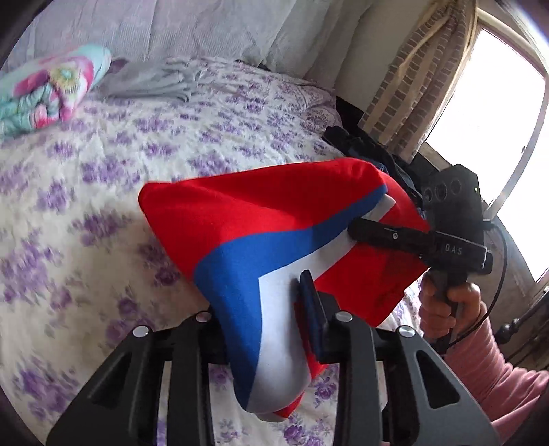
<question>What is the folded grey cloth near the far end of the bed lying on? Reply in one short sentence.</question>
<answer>The grey cloth is lying on the white bedding with a purple floral pattern.</answer>
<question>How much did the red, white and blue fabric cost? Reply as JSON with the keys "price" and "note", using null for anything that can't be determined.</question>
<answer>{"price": null, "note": "The photo doesn't show what the fabric cost, so I can't tell."}</answer>
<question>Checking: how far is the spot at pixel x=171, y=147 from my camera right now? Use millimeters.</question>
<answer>approx. 288 mm</answer>
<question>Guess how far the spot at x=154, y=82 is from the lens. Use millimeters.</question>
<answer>approx. 380 mm</answer>
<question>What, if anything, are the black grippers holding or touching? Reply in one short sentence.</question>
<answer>The grippers are holding a red, white and blue piece of fabric.</answer>
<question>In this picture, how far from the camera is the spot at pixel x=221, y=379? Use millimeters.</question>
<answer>approx. 116 mm</answer>
